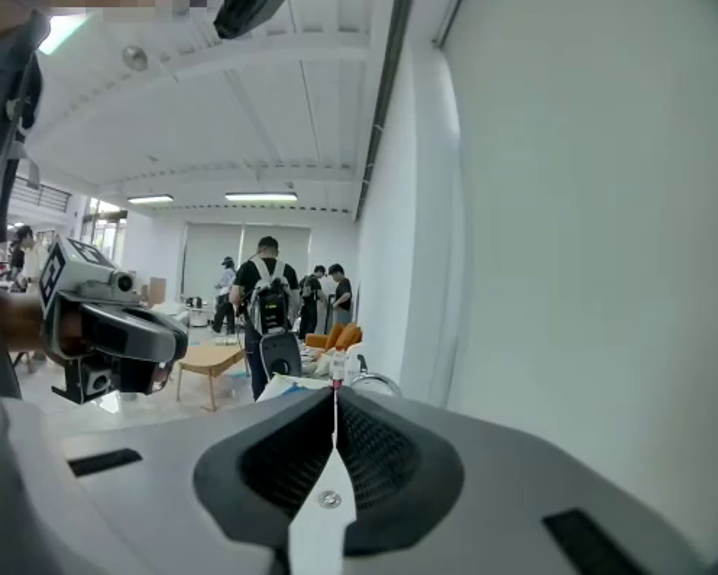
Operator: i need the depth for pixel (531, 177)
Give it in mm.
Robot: About 408 mm
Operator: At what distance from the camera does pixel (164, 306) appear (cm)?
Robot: About 341.6 cm
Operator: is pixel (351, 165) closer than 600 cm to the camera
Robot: Yes
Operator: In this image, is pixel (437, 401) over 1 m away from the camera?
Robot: No
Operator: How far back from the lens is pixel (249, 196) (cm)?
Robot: About 275.4 cm
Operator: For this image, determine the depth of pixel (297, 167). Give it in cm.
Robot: About 260.4 cm
